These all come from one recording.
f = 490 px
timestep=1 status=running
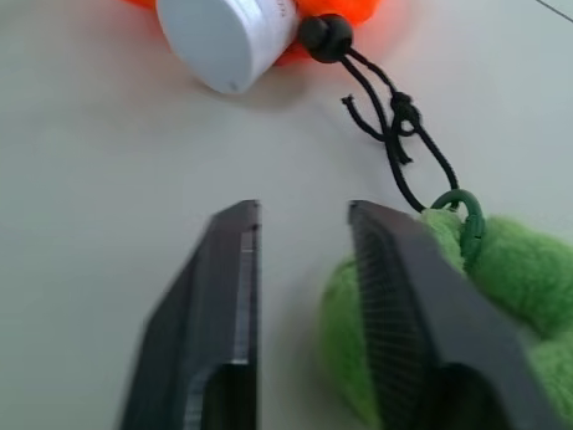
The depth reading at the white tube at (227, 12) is 15.0 cm.
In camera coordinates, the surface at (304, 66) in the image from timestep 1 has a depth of 18.8 cm.
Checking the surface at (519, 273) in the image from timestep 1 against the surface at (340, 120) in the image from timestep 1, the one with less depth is the surface at (519, 273) in the image from timestep 1.
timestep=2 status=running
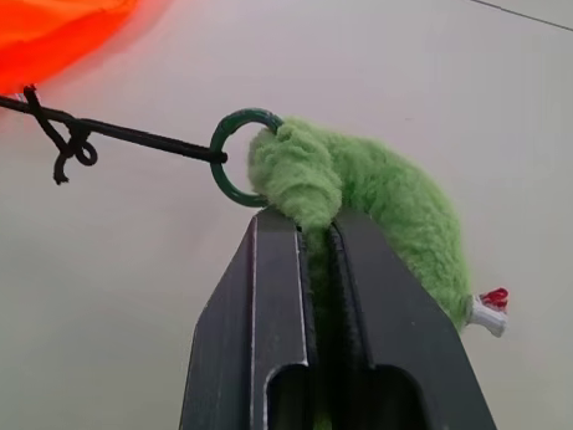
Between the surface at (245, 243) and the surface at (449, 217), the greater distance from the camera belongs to the surface at (449, 217).
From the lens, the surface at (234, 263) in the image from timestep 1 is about 7.3 cm away.
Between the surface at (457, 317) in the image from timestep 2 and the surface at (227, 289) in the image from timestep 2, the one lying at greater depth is the surface at (457, 317) in the image from timestep 2.
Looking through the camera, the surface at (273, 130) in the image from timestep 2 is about 10.1 cm away.
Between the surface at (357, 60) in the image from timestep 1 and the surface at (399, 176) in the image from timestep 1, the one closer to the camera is the surface at (399, 176) in the image from timestep 1.
